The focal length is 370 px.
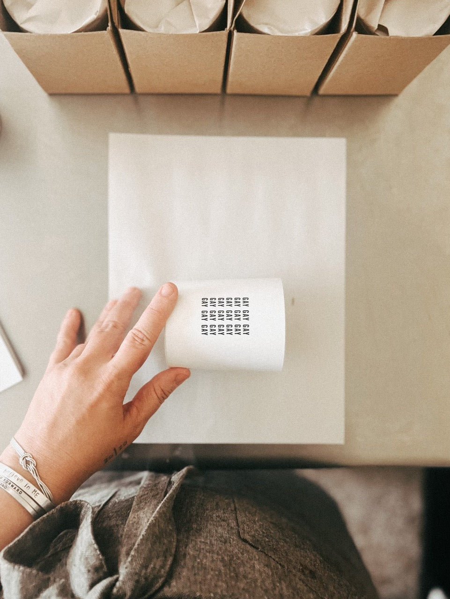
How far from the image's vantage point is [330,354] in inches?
21.2

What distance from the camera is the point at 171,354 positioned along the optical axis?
0.43 metres

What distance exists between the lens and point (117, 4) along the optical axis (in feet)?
1.28

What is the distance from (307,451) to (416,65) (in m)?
0.53

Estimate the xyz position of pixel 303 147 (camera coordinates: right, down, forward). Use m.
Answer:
(0.11, -0.22, 0.53)

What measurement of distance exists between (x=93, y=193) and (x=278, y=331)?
0.33 metres

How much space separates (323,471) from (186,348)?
298mm

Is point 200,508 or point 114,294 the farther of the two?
point 114,294

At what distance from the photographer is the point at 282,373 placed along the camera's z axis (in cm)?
54

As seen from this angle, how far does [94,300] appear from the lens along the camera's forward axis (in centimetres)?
54

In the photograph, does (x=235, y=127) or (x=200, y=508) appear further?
(x=235, y=127)

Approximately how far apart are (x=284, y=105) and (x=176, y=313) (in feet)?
1.13

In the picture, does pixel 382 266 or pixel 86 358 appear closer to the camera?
pixel 86 358

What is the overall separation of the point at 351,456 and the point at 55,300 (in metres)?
0.50

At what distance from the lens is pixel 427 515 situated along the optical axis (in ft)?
1.80

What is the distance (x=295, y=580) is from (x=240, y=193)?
47cm

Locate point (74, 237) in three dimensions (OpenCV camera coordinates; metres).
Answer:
(-0.22, -0.09, 0.53)

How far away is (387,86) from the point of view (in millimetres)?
508

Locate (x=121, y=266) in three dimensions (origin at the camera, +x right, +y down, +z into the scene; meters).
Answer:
(-0.15, -0.05, 0.53)

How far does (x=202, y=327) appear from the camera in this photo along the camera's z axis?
1.40 ft

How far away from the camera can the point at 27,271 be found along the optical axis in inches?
21.0
